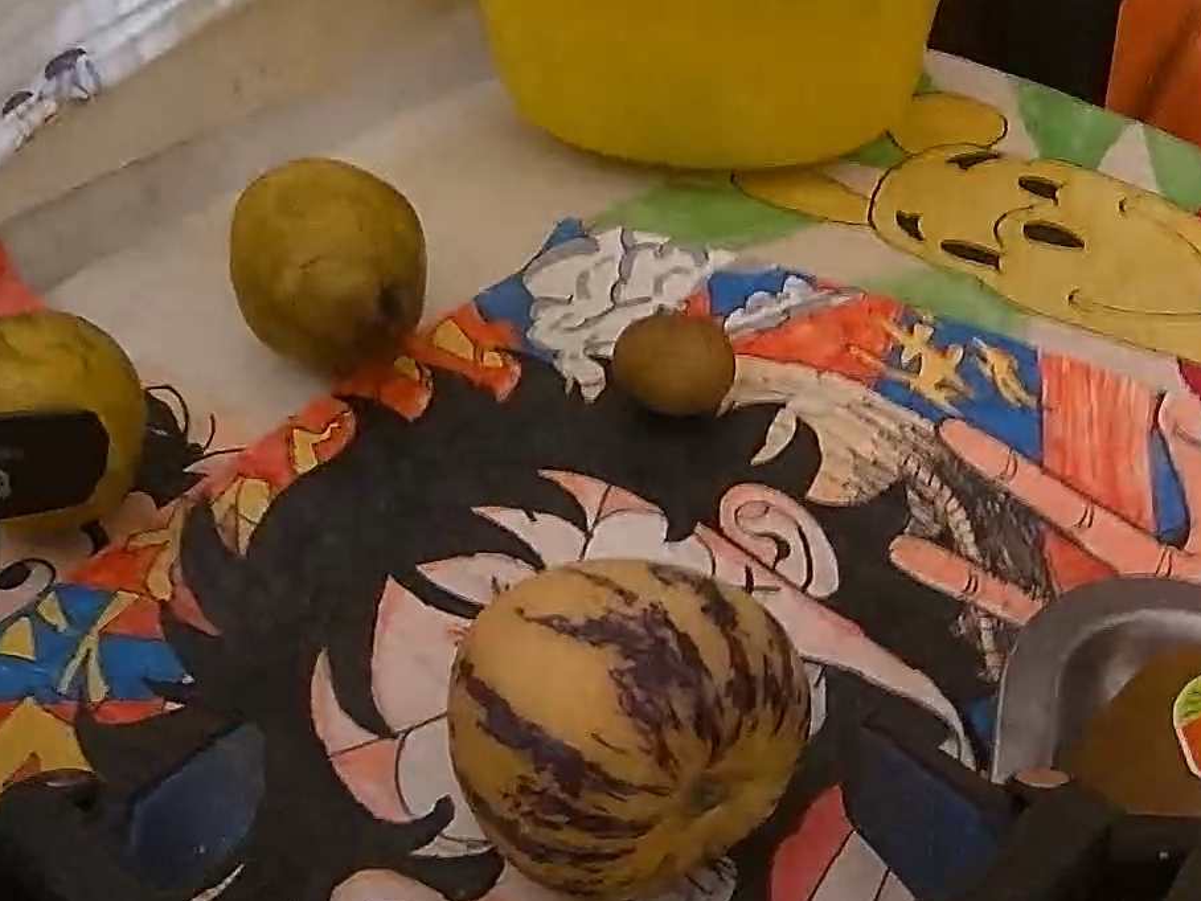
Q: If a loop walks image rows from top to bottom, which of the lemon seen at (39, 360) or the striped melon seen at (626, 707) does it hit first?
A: the lemon
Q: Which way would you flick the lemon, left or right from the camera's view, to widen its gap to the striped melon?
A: left
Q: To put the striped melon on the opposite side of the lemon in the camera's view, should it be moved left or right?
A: left
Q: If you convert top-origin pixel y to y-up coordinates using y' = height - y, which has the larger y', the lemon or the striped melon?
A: the lemon
